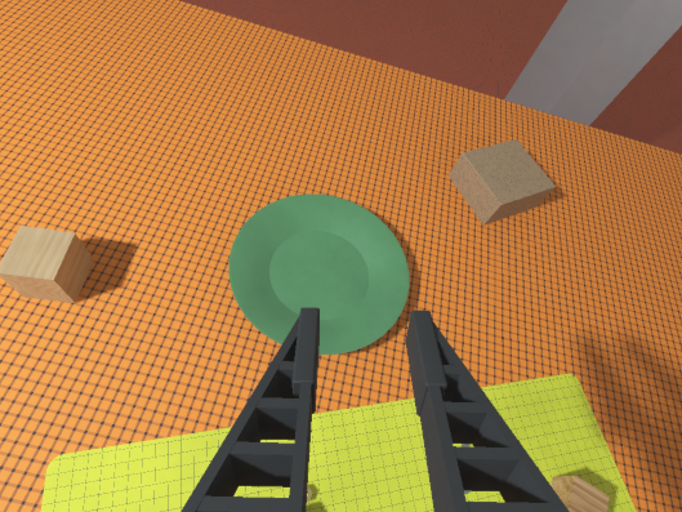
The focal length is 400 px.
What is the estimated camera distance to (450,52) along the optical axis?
214.5cm

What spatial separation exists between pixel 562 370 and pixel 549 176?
31.9 cm

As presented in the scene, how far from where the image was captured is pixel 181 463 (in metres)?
0.354

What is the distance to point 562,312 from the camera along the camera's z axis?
0.515 meters

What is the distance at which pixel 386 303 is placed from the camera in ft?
1.502

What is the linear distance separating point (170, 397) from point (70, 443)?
0.282 feet

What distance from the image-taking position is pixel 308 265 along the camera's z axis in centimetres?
47.6

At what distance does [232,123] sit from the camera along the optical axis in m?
0.572

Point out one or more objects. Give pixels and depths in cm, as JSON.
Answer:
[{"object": "box", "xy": [500, 181], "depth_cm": 54.5}, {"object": "block", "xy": [45, 265], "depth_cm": 36.8}, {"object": "plate", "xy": [319, 271], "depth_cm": 47.4}]

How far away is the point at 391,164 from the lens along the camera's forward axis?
23.23 inches

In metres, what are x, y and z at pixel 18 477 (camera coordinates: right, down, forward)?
(-0.266, 0.183, 0.328)

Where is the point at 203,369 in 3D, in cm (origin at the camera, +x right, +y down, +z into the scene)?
(-13.7, 11.3, 39.8)

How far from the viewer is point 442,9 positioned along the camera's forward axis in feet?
7.709

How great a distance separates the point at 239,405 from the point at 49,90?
487mm
